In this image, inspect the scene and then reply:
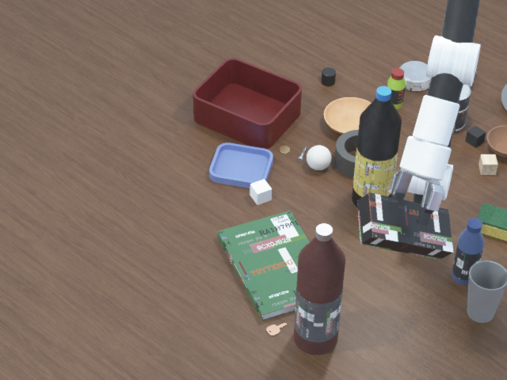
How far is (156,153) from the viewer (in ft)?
9.162

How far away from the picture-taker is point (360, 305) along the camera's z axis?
247.2 centimetres

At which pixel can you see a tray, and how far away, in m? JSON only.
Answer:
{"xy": [240, 165], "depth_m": 2.763}

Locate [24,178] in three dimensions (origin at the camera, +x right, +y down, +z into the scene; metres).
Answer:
(-0.515, -0.026, 2.726)

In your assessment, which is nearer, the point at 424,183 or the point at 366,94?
the point at 424,183

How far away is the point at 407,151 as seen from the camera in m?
2.156

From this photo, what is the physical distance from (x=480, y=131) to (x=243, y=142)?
0.551 meters

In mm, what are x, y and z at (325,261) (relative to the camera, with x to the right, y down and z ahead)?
(131, 131, 2210)

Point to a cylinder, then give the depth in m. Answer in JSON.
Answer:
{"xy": [328, 77], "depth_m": 2.952}

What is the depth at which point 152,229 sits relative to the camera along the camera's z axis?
8.587 ft

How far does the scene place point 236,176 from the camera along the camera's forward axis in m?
2.735

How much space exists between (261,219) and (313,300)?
1.275 ft

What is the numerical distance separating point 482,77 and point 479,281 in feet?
2.432

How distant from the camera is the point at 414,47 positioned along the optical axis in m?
3.089

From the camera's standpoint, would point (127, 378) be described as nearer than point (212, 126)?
Yes

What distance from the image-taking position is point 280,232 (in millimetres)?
2591

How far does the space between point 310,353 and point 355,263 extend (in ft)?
0.866

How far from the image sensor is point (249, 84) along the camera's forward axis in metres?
2.947

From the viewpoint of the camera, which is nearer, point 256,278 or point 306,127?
point 256,278
